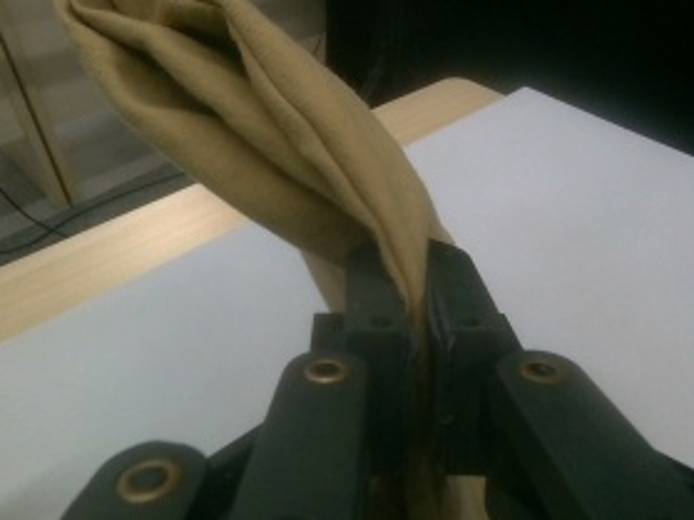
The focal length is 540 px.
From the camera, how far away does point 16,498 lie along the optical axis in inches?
10.90

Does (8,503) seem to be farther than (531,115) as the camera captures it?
No

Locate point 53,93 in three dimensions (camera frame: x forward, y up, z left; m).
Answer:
(1.326, 0.412, 0.725)

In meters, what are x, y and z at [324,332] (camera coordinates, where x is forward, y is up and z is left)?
(0.089, -0.012, 0.004)

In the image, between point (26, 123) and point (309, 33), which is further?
point (309, 33)

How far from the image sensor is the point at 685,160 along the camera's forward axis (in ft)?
1.70

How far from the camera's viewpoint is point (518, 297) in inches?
15.11

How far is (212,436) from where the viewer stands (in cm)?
30.3

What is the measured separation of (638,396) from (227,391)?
0.814 feet

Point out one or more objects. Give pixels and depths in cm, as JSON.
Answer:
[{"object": "tan cloth", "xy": [299, 155], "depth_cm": 10.4}]

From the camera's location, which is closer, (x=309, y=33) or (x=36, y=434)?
(x=36, y=434)

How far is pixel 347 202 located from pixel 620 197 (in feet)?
1.47

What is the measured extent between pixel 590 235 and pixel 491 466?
401 millimetres

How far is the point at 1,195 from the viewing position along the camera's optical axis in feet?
4.86

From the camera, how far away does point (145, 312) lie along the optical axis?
0.37 metres

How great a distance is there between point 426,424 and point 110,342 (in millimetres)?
309

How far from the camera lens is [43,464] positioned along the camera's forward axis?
290mm

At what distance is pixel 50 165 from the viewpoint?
1410 mm
